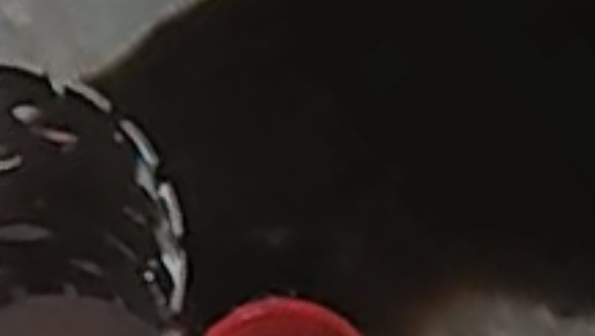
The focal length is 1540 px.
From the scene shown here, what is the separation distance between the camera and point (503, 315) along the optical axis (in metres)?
0.592

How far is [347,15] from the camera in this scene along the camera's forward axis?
2.670 ft

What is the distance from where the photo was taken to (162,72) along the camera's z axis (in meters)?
0.802

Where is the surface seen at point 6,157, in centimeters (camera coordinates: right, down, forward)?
(-10.7, -0.4, 55.9)

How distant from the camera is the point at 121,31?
62.9 cm

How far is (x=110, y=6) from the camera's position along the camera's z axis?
62.9 centimetres

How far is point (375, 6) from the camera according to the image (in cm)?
81.7

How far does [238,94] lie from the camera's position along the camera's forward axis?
2.712 ft

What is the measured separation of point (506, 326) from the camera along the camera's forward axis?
59.0cm

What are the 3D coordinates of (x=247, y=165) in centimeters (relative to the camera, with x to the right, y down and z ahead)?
(-2.8, -0.2, 85.5)

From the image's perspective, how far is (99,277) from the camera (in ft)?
2.212
